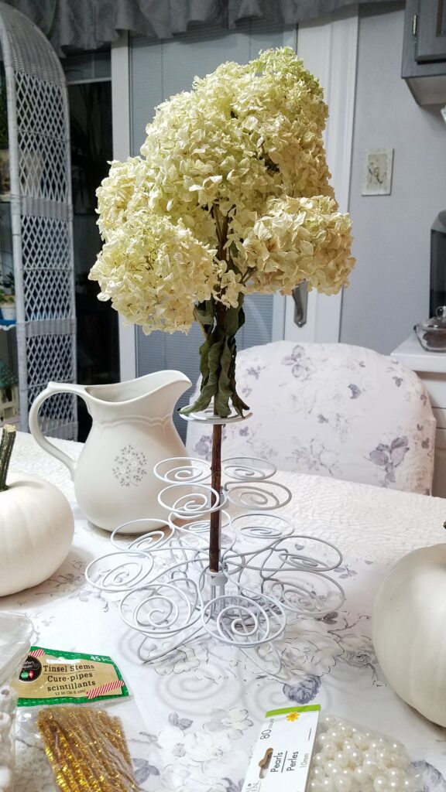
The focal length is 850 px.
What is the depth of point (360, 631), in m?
0.850
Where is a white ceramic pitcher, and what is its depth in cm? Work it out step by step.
Pixel: (121, 445)
Edge pixels: (102, 527), (137, 378)
Apparent size = sqrt((137 - 102)^2 + (527 - 378)^2) = 153 px
Actual size ≈ 18.2 cm
Depth = focal length * actual size / apparent size = 850 * 18.2 / 153 = 101.1 cm
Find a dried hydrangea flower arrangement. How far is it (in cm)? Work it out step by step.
Pixel: (224, 213)
Edge pixels: (213, 562), (276, 52)
Apparent size = sqrt((276 - 213)^2 + (562 - 52)^2) = 514 px
Actual size ≈ 45.4 cm
Depth = focal length * actual size / apparent size = 850 * 45.4 / 514 = 75.1 cm
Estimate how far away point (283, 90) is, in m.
0.756
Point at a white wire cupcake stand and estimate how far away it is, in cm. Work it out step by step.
Pixel: (245, 563)
Edge pixels: (86, 572), (341, 554)
Apparent size = sqrt((341 - 86)^2 + (572 - 554)^2) = 256 px
Actual size ≈ 27.9 cm
Depth = focal length * actual size / apparent size = 850 * 27.9 / 256 = 92.6 cm
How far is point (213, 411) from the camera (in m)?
0.823
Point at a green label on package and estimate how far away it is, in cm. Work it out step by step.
Pixel: (67, 679)
Edge pixels: (14, 682), (123, 680)
Apparent size = sqrt((123 - 14)^2 + (682 - 680)^2) = 109 px
Actual size ≈ 9.7 cm
Depth = focal length * actual size / apparent size = 850 * 9.7 / 109 = 75.6 cm
